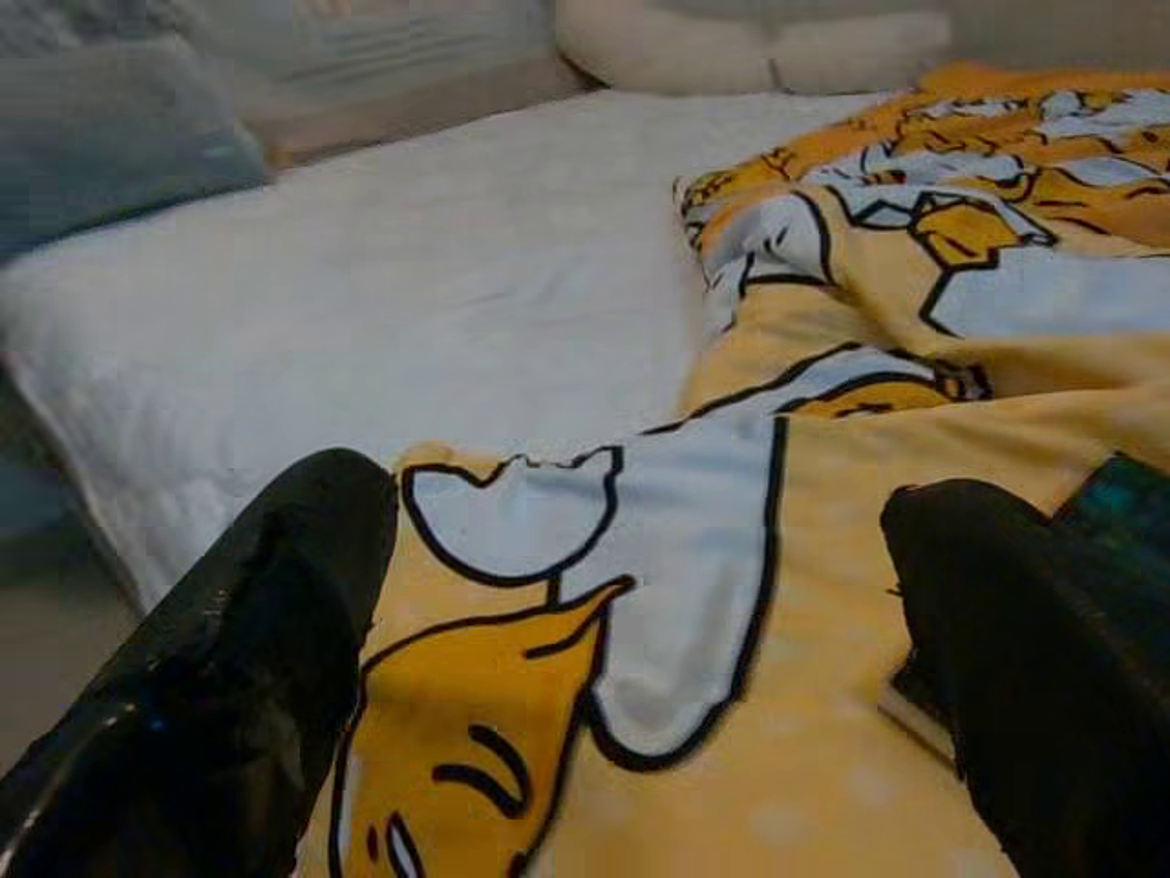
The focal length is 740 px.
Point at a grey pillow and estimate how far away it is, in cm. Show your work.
Location: (116, 128)
Endpoints: (84, 51), (133, 213)
Size in the image = √((133 - 84)² + (213 - 51)²) = 169 px
Physical size ≈ 21.2 cm
Depth = focal length · physical size / size in the image = 740 · 21.2 / 169 = 92.8 cm
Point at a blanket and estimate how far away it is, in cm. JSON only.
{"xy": [635, 644], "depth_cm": 24.7}
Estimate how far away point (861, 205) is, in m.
0.43
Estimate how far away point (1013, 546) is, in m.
0.08
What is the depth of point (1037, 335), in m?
0.33
